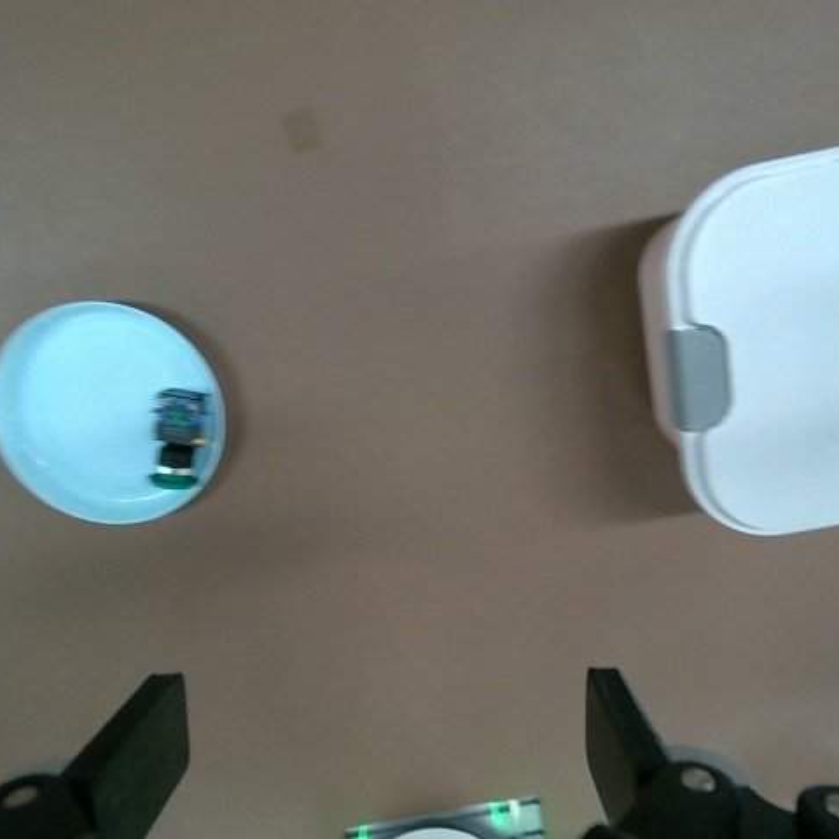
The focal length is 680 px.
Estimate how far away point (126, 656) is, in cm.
61.5
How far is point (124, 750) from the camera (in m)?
0.12
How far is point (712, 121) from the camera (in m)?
0.53
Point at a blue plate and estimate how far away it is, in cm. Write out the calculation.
Pixel: (88, 420)
Edges: (19, 326), (192, 499)
Span in the image = sqrt((192 - 19)^2 + (499 - 326)^2) = 245 px
Actual span ≈ 19.0 cm
Depth = focal length * actual span / span in the image = 680 * 19.0 / 245 = 52.7 cm
